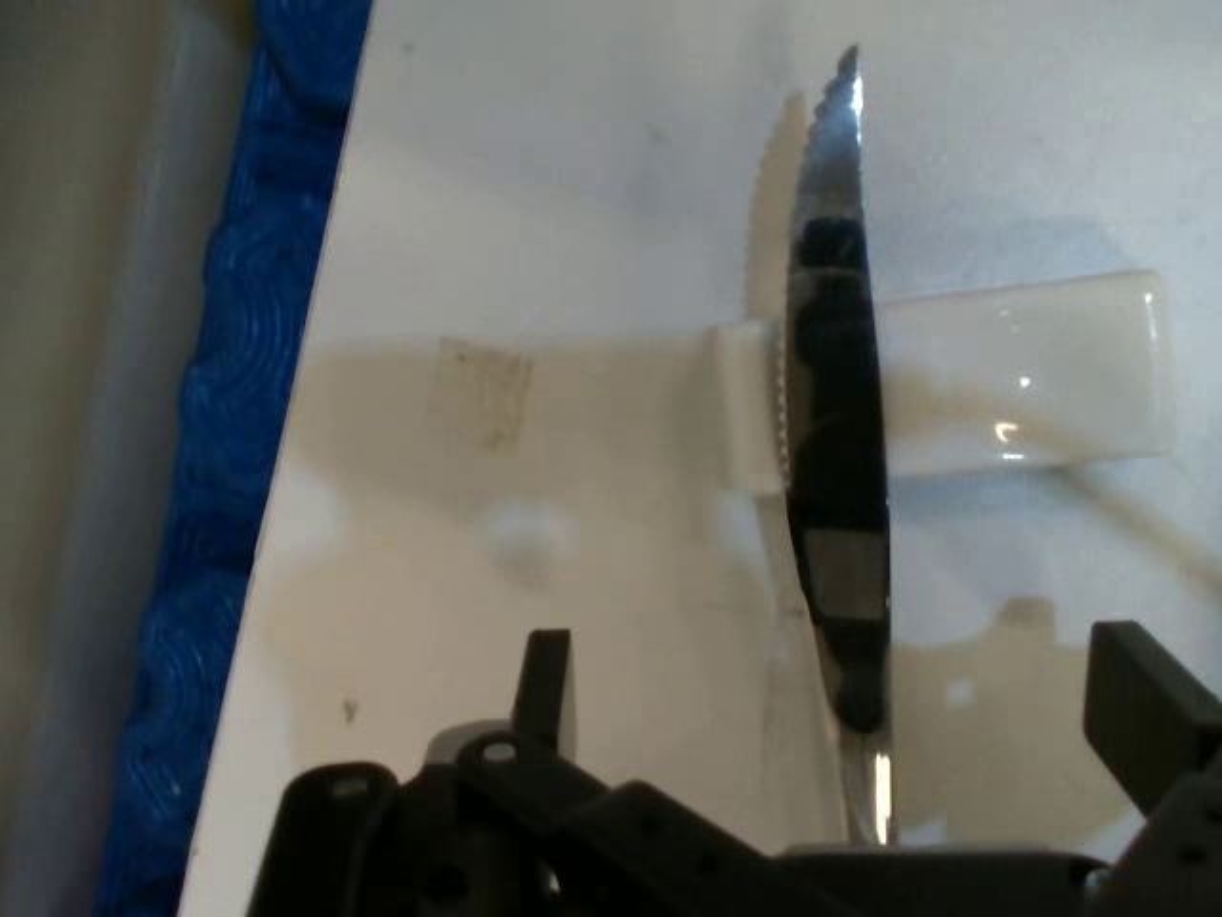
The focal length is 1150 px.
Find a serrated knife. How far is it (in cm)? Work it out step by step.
Position in the image: (837, 383)
Endpoints: (781, 449), (883, 444)
Size in the image = √((883 − 781)² + (449 − 444)²) = 102 px
Physical size ≈ 1.7 cm
Distance from the camera = focal length × physical size ÷ size in the image = 1150 × 1.7 ÷ 102 = 19.2 cm
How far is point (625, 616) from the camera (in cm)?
22.6
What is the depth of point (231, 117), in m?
0.487
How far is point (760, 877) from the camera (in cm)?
10.1
